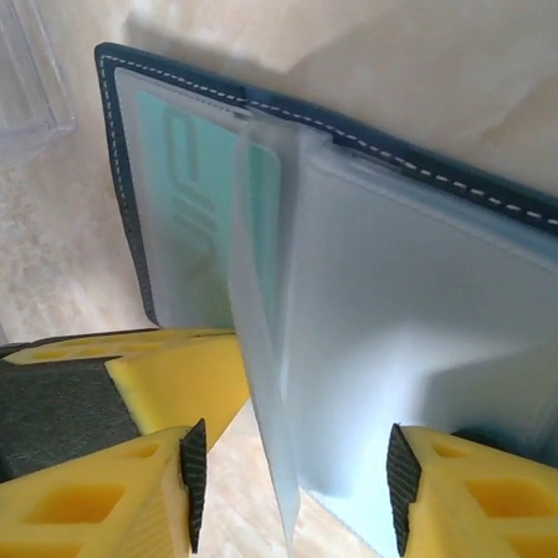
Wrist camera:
[request] Someone sees this photo directly on a screen. Which half, left or right, should they look at to find the teal credit card at pixel (187, 150)?
Options: left | right
[reply] left
[request] If the navy-blue bifold card holder at pixel (394, 283) were dragged vertically to the bottom of the photo, would the bottom-right quarter contain it?
Options: no | yes
[reply] yes
